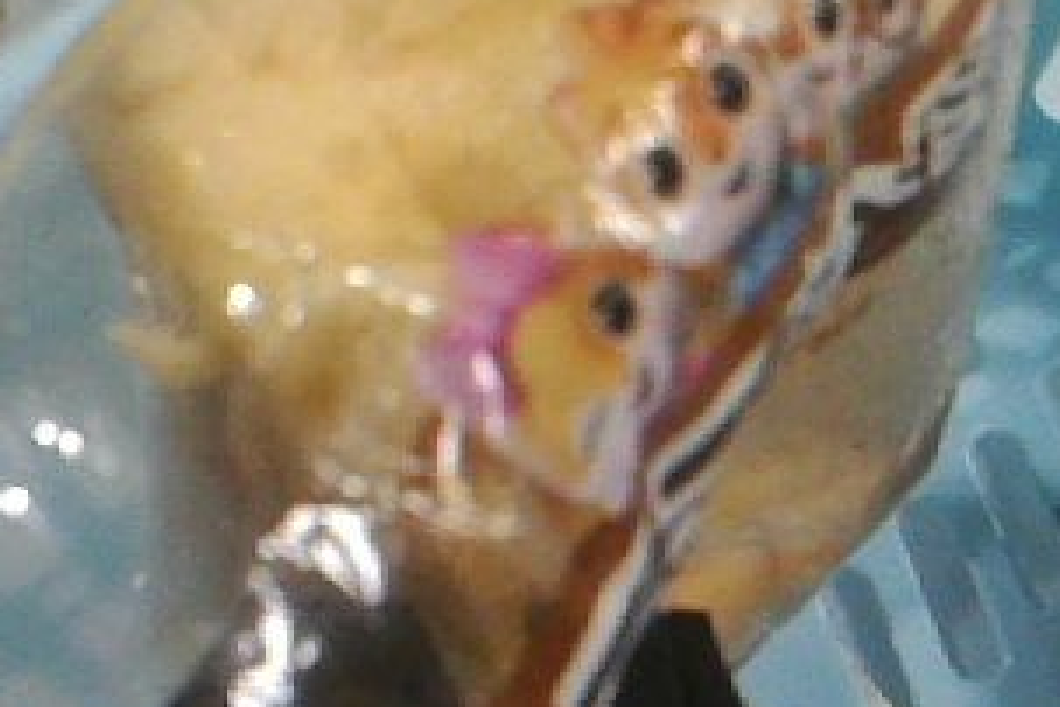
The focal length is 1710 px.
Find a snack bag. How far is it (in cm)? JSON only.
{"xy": [488, 232], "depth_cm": 9.7}
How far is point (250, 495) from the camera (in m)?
0.097
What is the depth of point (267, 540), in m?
0.094
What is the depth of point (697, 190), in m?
0.101
